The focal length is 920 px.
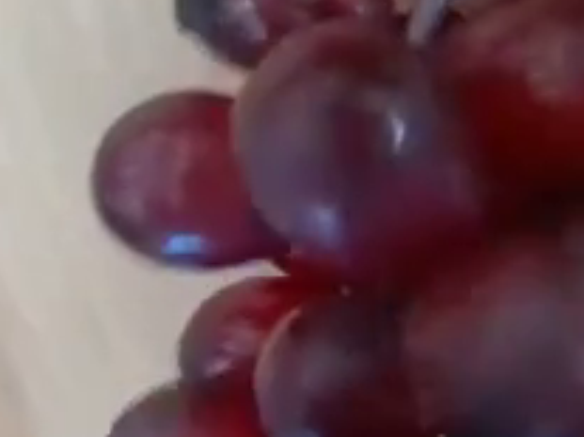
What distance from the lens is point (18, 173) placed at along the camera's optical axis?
0.372 ft

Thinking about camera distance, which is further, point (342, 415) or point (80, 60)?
point (80, 60)

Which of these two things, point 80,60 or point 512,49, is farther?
point 80,60

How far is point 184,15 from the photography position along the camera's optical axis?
9.0 cm

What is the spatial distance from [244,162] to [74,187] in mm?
39

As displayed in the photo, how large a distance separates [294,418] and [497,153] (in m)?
0.03

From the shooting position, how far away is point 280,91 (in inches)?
2.99

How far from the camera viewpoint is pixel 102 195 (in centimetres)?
9.3

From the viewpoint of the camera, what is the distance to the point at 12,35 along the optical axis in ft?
0.36

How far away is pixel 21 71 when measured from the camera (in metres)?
0.11

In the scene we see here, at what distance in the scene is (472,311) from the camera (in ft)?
0.25

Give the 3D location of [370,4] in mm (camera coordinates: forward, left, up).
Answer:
(87, -7, 20)

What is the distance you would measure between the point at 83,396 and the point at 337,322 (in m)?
0.05

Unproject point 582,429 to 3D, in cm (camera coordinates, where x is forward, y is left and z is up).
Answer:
(7.6, -2.5, -1.8)

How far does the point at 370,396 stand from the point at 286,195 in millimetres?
19

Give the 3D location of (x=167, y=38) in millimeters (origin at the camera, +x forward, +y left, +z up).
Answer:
(104, 14, 20)

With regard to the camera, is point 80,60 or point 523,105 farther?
point 80,60

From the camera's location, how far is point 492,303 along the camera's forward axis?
0.07 meters

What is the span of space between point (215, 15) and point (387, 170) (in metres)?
0.03

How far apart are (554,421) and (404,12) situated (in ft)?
0.13

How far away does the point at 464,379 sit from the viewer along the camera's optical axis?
75mm
